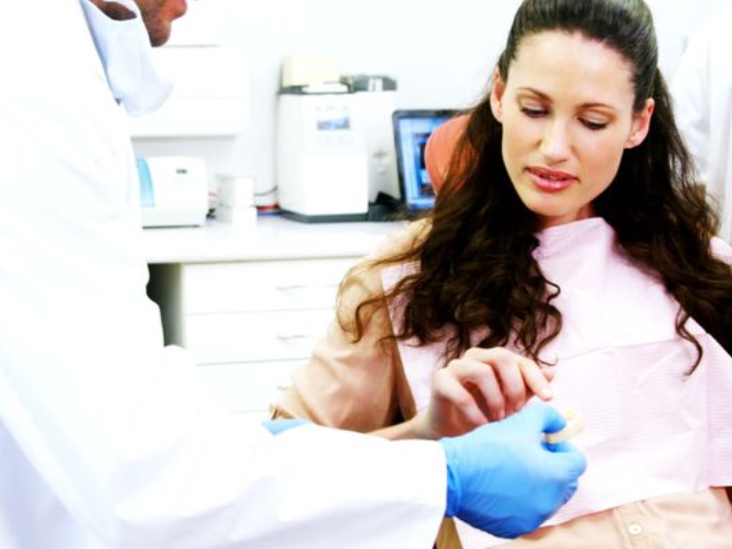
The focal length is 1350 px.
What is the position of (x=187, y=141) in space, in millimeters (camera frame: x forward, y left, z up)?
(3367, 445, 333)

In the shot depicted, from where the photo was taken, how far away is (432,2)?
351cm

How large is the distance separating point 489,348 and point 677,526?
11.1 inches

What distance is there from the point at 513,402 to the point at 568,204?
0.31 m

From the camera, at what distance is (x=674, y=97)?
1.98 m

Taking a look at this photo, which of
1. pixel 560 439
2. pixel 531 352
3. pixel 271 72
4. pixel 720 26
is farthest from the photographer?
pixel 271 72

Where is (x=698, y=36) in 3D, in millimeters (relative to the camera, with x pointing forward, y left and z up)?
(1979, -488, 350)

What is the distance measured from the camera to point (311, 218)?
3.19 metres

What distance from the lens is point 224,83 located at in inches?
127

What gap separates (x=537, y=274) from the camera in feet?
5.28

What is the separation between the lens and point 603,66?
1566 mm

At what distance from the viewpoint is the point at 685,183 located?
5.68 ft

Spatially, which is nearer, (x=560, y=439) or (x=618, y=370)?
(x=560, y=439)

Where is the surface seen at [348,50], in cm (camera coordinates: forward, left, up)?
(348, 4, 58)

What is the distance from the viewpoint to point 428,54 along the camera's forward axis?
3.53 metres

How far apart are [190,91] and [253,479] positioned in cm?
222

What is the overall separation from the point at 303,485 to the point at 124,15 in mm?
487

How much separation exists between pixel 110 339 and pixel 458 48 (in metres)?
2.63

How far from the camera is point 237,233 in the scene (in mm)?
3020

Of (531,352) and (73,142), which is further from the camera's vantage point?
(531,352)

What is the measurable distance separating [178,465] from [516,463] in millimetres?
311

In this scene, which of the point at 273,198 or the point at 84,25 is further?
the point at 273,198

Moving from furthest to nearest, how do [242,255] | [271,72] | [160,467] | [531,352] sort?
[271,72], [242,255], [531,352], [160,467]
